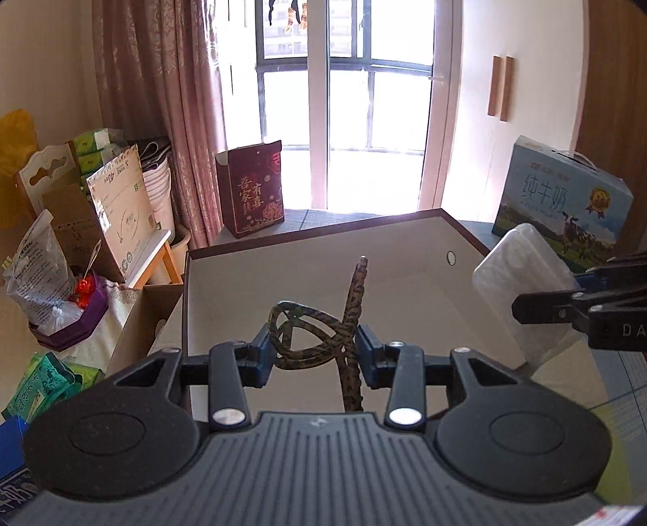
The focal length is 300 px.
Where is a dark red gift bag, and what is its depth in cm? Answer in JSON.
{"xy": [253, 188], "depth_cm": 50.2}
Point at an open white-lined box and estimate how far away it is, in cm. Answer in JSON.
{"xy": [404, 251], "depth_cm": 42.4}
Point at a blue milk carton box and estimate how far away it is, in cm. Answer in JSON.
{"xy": [562, 198], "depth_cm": 42.9}
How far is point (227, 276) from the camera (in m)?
0.355
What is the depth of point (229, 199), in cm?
50.1
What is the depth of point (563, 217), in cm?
44.0
